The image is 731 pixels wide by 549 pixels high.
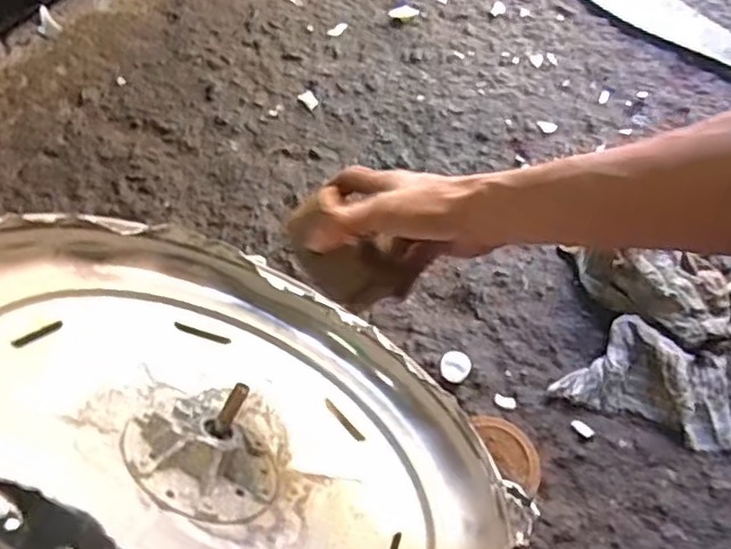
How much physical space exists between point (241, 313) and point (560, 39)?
2.205 feet

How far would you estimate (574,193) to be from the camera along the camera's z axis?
426mm

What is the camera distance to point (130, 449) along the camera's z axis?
0.472m

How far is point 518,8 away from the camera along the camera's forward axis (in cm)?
103.7

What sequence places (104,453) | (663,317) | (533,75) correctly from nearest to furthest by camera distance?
(104,453), (663,317), (533,75)

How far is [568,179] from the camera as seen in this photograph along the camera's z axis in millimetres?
429

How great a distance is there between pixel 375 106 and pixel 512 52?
234 mm

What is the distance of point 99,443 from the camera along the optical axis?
1.515ft

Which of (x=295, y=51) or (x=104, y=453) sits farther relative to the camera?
(x=295, y=51)

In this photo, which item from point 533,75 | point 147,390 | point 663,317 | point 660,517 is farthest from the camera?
point 533,75

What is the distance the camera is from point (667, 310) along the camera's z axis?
72.9 centimetres

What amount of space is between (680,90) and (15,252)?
87.4 centimetres

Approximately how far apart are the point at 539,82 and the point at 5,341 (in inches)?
30.46

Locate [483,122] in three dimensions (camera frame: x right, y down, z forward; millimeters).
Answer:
(163, -210, 926)

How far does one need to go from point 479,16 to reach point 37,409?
0.859 metres

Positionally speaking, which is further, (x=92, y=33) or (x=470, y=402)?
(x=92, y=33)

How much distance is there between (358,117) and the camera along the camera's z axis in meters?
0.926

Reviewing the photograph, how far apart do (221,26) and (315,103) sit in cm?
21.3

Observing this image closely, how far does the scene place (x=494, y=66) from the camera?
0.980 metres

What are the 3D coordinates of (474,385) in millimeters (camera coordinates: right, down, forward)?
(118, 120, 725)

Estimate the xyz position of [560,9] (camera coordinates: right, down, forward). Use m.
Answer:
(0.303, -0.411, 1.039)

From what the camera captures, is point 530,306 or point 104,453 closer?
point 104,453

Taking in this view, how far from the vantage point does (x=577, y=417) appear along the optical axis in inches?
27.85
